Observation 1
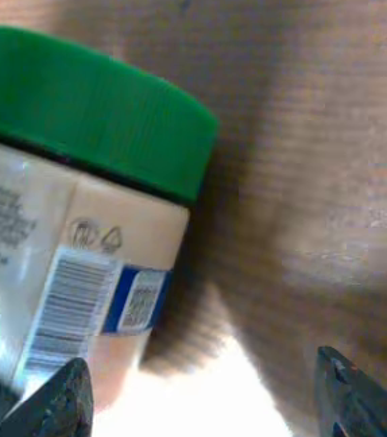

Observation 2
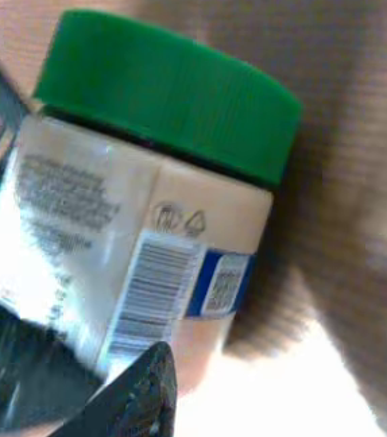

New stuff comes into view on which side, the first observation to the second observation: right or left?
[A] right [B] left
[B]
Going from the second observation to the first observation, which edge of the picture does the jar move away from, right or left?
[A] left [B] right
[B]
